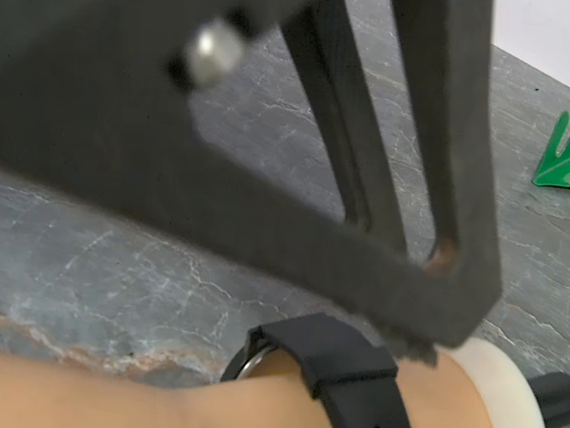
[request] Pixel column 560, row 194 or pixel column 307, row 393, farther from camera?
[reply] pixel column 560, row 194
[request] Compare the depth of pixel column 49, row 325 and pixel column 524, row 298; which is closer to the camera?
[reply] pixel column 49, row 325
[request] Estimate how far from the lens pixel column 222, row 300 is.
[reply] 7.6 in
[request] How far does pixel column 123, row 320 lie from the point of view of this shot?
[reply] 7.1 in
